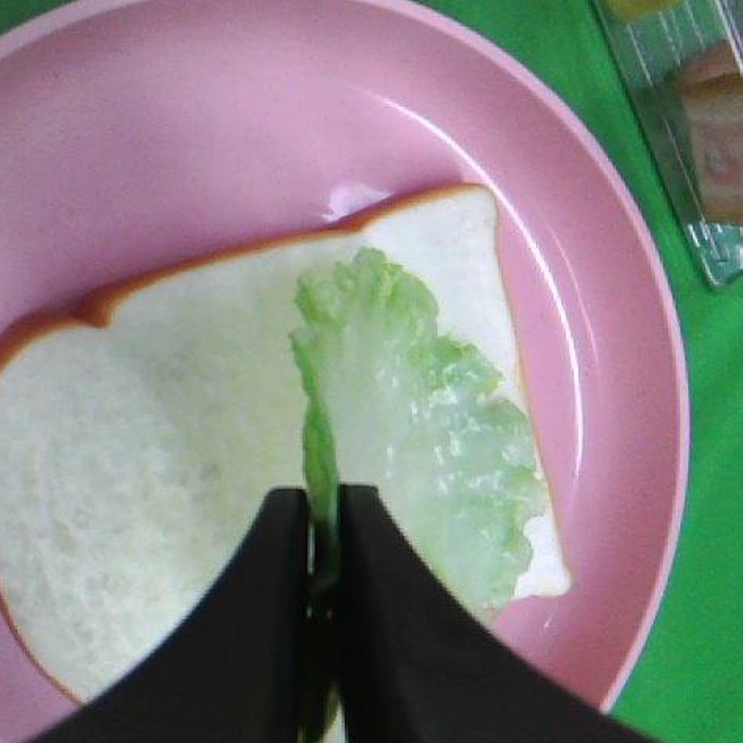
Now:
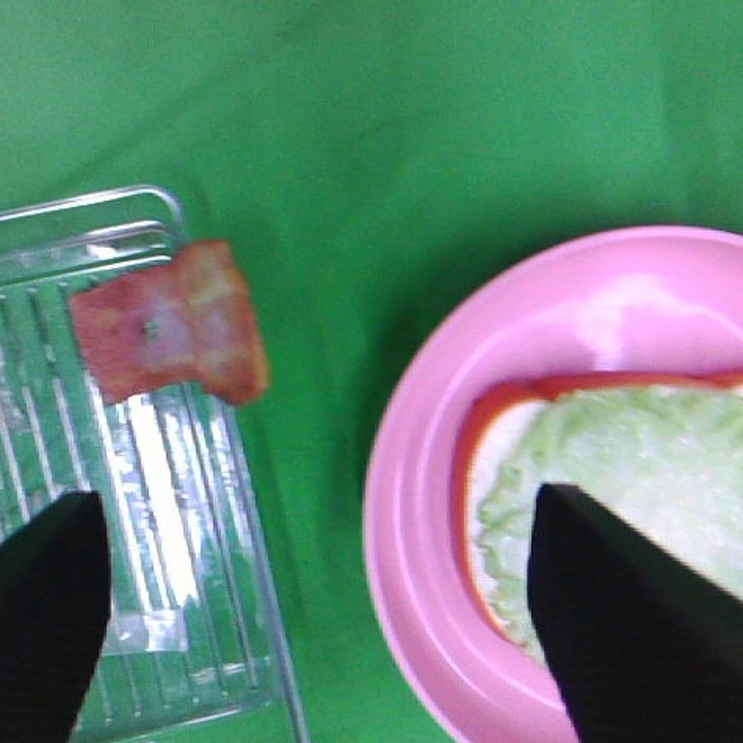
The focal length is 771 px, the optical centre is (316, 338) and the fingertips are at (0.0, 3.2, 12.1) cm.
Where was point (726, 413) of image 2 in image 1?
[370, 280]
